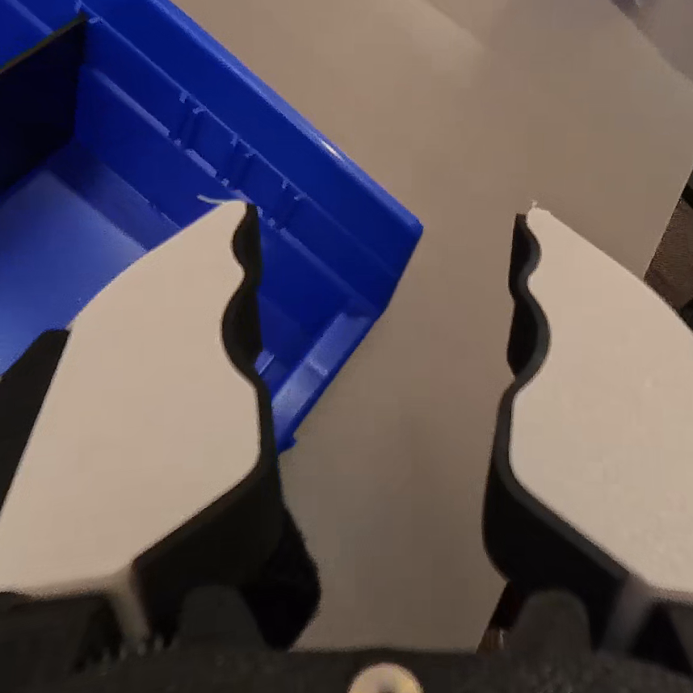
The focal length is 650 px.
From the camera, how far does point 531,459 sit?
0.075 meters

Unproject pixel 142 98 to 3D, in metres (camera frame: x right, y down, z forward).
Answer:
(-0.075, -0.095, 0.239)

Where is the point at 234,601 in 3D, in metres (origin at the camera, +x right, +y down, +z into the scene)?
(-0.010, 0.022, 0.064)

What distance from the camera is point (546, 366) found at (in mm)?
86

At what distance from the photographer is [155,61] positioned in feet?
0.721

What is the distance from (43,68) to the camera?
221 mm

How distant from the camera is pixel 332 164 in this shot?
0.695ft

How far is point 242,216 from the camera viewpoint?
117mm

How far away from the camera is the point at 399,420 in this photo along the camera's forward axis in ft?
1.012

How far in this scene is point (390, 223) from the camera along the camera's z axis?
0.713 feet

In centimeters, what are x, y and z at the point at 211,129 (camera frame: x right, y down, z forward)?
(-4.8, -8.0, 23.1)

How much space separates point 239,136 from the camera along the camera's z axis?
0.741 ft
